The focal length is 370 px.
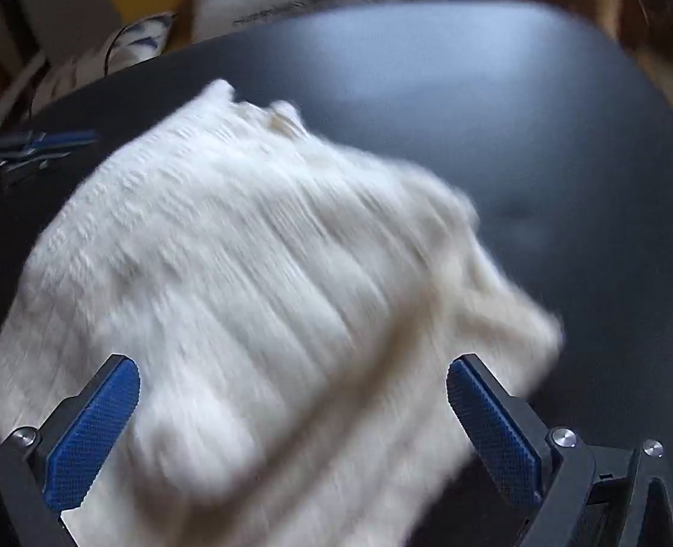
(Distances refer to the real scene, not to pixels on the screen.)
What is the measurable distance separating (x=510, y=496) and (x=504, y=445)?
13 millimetres

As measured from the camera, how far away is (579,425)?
147 mm

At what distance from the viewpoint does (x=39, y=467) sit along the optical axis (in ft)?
0.179

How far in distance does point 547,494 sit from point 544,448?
14mm

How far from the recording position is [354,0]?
624mm

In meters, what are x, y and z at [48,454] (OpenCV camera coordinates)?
(-0.063, 0.043, 0.058)

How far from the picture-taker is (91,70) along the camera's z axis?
0.686 metres

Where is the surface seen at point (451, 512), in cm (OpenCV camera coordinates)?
(5.7, 11.0, 14.1)

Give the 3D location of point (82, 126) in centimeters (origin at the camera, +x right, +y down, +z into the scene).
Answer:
(-31.8, -18.6, 36.6)

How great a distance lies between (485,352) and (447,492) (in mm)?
69

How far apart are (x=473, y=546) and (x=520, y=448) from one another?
109 millimetres

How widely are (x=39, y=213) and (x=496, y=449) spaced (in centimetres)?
43.1

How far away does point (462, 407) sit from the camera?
0.346ft

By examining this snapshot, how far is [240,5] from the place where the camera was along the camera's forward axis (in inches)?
25.12

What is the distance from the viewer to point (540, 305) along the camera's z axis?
7.06 inches

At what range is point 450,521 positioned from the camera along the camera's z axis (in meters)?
0.139

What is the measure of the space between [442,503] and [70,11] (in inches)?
51.98

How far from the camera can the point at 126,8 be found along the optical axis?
726 mm
